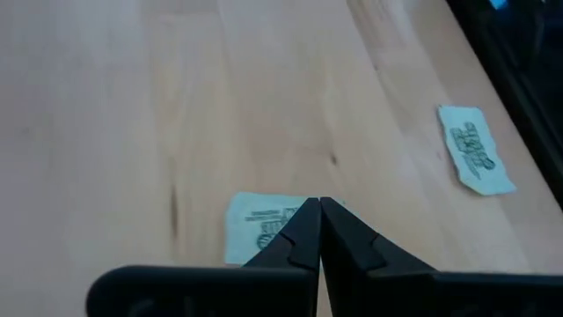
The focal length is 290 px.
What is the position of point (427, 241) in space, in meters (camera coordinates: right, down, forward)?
(0.081, 0.046, 0.160)

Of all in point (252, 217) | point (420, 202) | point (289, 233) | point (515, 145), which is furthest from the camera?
point (515, 145)

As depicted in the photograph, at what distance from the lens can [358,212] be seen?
158 millimetres

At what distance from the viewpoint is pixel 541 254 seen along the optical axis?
0.17 metres

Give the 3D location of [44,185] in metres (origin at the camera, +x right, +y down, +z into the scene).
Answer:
(-0.113, 0.011, 0.132)

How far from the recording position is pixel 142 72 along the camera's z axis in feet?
0.53

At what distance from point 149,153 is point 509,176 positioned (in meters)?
0.23

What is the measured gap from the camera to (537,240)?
6.91 inches

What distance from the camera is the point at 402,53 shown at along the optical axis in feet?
0.69

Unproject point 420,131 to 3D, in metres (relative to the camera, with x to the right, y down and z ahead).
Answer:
(0.090, -0.020, 0.187)

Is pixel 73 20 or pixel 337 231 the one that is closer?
pixel 337 231

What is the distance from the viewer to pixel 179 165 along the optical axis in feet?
0.48

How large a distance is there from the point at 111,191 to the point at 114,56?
0.08m

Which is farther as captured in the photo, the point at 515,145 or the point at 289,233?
the point at 515,145

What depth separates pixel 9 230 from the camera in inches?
4.85

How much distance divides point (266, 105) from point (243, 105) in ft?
0.05

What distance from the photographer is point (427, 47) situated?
0.716 feet

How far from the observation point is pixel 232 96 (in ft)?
0.55

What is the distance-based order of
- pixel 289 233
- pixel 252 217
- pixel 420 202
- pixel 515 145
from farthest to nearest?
1. pixel 515 145
2. pixel 420 202
3. pixel 252 217
4. pixel 289 233

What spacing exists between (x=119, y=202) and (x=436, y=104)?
0.21 meters

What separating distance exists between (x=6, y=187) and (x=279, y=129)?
133mm

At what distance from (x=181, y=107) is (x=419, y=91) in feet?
0.52

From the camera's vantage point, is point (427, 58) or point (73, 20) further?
point (427, 58)
